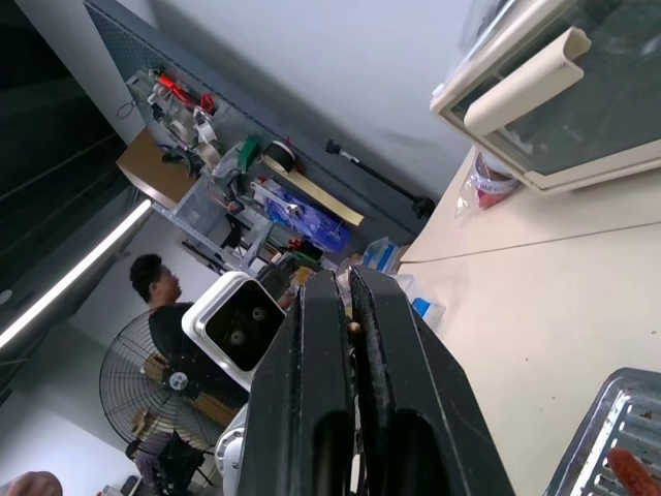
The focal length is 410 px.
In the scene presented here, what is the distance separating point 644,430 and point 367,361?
0.264 m

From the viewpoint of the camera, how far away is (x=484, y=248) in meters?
0.594

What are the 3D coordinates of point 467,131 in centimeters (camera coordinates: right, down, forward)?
(15.9, -12.8, 45.0)

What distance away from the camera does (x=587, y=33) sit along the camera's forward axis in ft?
0.893

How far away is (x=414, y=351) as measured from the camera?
67mm

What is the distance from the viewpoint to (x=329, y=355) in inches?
2.57

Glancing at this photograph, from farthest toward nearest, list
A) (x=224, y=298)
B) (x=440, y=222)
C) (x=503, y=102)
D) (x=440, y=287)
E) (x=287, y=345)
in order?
(x=440, y=222) > (x=440, y=287) > (x=503, y=102) > (x=224, y=298) > (x=287, y=345)

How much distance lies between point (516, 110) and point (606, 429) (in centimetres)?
23.4

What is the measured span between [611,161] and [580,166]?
3.0 cm

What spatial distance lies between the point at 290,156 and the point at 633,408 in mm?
1148

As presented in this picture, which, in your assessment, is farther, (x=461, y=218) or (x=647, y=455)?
(x=461, y=218)

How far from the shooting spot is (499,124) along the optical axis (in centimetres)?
34.9

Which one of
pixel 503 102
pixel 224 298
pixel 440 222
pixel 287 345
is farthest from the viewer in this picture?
pixel 440 222

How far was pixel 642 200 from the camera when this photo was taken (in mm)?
373

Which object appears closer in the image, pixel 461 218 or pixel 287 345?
pixel 287 345

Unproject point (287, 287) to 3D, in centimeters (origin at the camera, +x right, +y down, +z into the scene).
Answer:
(-2.3, 2.5, 25.3)

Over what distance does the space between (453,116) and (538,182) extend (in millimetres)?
122

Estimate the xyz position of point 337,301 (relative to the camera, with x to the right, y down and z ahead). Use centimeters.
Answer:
(0.2, 1.0, 7.7)

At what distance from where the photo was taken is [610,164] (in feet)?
1.210

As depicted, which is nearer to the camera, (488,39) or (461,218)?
(488,39)

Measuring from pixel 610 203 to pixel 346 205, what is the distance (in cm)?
96.9

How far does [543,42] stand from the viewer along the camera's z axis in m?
0.293

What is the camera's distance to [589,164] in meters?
0.386
